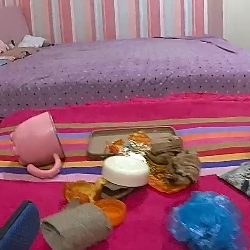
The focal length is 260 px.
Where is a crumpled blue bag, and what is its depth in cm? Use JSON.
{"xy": [205, 227], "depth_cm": 21.1}
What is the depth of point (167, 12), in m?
2.791
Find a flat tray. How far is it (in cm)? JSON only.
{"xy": [101, 142], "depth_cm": 43.5}
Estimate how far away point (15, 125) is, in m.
0.503
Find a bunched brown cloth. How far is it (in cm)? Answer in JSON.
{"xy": [177, 163], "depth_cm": 30.5}
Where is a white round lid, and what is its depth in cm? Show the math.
Location: (125, 170)
Edges: (101, 173), (149, 170)
Apparent size = sqrt((149 - 101)^2 + (173 - 170)^2) = 48 px
Real size: about 5.9 cm
Depth = focal length * real size / apparent size = 260 * 5.9 / 48 = 32.0 cm
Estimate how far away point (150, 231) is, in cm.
26.0
